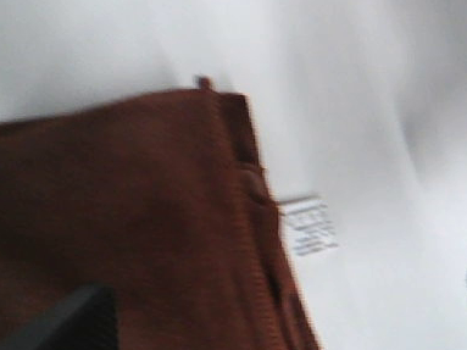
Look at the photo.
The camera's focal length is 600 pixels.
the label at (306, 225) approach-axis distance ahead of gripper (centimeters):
15
